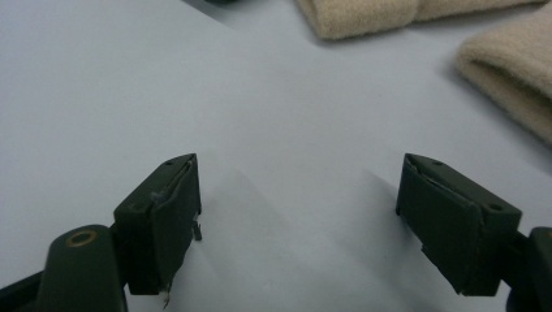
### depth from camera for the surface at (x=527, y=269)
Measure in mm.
The depth is 56 mm.

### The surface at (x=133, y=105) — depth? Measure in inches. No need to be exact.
5 in, roughly.

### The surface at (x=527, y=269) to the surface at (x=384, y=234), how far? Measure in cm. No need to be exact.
About 5 cm.

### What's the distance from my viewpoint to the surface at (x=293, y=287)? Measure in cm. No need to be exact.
Somewhere near 9 cm.

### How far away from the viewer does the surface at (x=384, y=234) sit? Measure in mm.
Approximately 103 mm.

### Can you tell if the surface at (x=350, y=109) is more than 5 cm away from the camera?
Yep.

